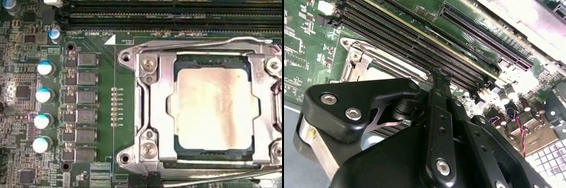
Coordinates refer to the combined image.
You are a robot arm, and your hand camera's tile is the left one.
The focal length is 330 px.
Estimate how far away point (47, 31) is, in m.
0.191
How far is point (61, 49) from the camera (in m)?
0.189
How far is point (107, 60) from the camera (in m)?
0.187
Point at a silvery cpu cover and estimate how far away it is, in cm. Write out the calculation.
Pixel: (152, 108)
Edges: (204, 41), (214, 181)
Apparent size = √((214 - 204)² + (181 - 41)²) = 140 px
Physical size ≈ 7.6 cm
Depth = focal length · physical size / apparent size = 330 · 7.6 / 140 = 17.9 cm
